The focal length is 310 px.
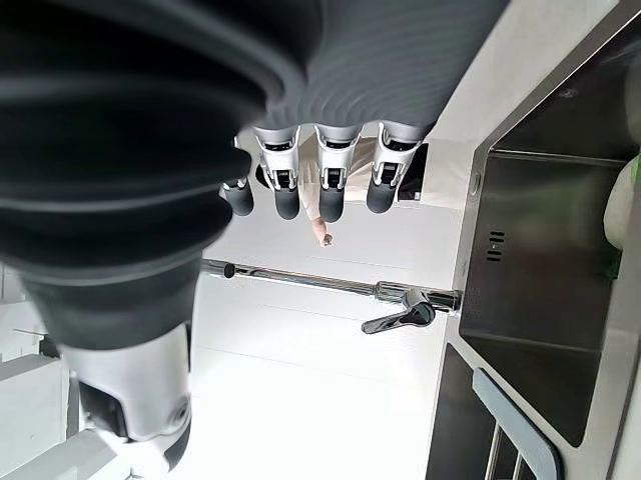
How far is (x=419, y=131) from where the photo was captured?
0.384 ft

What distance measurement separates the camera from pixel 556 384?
1.062ft

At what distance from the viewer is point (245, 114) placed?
6.4 centimetres

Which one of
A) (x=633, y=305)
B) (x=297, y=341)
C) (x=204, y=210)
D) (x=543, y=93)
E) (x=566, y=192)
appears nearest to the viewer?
(x=204, y=210)

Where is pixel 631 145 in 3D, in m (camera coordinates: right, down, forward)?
(0.381, -0.130, 0.361)

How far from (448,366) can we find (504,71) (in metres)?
0.472

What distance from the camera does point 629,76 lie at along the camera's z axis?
255 mm

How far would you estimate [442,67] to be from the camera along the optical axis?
74 millimetres

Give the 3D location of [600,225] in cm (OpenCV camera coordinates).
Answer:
(39.0, -4.1, 41.4)

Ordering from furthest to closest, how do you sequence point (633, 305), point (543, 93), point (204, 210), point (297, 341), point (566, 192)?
point (297, 341) > point (566, 192) > point (543, 93) > point (633, 305) > point (204, 210)

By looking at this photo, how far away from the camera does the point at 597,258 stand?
0.417 meters

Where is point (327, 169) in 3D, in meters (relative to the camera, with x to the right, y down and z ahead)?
(0.011, -0.043, 0.154)

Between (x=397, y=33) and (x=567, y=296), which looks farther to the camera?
(x=567, y=296)

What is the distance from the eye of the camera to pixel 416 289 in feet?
1.637

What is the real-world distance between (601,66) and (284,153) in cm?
29.6

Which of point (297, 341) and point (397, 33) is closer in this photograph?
point (397, 33)

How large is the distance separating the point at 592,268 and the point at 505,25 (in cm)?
39.3

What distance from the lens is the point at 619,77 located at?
26.0cm

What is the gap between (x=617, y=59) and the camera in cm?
24.0

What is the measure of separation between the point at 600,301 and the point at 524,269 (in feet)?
0.327

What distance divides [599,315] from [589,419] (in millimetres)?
311

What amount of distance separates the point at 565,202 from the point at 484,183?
10.3 centimetres

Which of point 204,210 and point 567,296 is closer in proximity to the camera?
point 204,210
